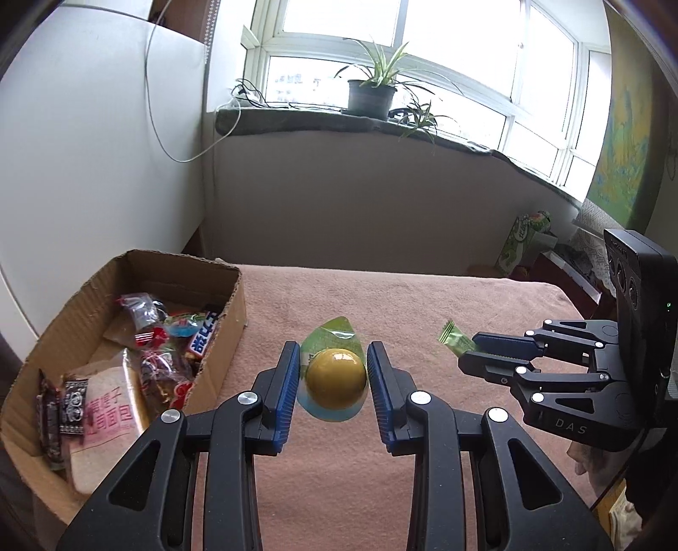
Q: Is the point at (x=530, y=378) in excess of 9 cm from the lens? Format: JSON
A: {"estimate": true}
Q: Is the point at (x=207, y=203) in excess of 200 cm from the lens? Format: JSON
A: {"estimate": false}
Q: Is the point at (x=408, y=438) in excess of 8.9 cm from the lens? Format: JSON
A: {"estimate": false}
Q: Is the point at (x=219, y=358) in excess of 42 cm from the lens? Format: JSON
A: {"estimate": false}
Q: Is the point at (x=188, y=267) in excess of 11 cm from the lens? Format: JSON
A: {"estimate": true}
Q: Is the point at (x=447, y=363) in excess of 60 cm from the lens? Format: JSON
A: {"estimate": false}
